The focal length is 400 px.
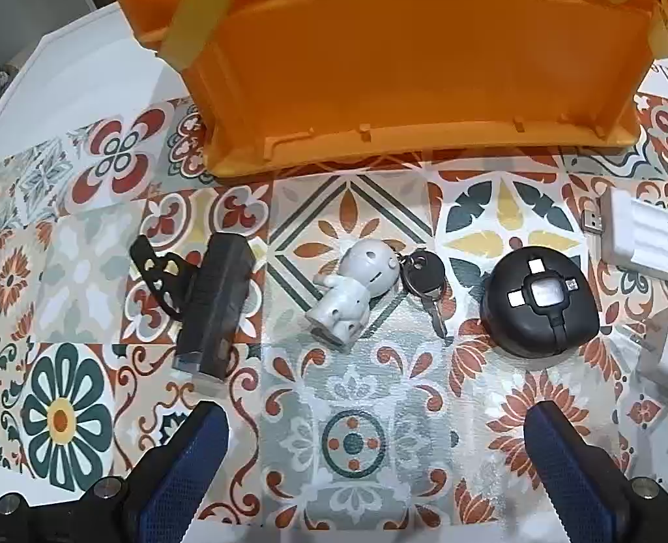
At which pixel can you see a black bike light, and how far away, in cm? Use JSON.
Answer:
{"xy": [214, 307], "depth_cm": 18.1}

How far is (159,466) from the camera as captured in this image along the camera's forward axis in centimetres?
7.9

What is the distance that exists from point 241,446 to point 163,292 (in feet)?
0.28

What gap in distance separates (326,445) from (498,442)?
82 mm

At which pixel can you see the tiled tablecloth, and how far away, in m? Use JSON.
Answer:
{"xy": [73, 257], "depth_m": 0.243}

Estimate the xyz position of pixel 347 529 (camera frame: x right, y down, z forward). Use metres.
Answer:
(0.004, 0.119, 0.159)

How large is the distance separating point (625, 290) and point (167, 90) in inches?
14.54

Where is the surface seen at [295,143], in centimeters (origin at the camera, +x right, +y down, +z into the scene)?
(-2.4, -7.5, 22.8)

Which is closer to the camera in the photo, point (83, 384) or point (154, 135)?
point (83, 384)

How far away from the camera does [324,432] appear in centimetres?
17.9

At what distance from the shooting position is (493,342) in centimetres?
18.4

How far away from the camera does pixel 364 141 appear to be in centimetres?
22.2

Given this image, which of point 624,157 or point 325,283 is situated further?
point 624,157

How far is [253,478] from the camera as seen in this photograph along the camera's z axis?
17.4cm

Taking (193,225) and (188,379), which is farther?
(193,225)

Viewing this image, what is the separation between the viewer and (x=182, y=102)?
0.29 m

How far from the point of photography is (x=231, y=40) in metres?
0.15

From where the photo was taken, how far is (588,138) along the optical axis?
20.8 centimetres

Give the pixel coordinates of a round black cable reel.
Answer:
[539, 303]

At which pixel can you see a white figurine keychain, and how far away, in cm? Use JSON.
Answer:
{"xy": [351, 292], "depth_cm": 18.1}

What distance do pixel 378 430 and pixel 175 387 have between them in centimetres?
10.9
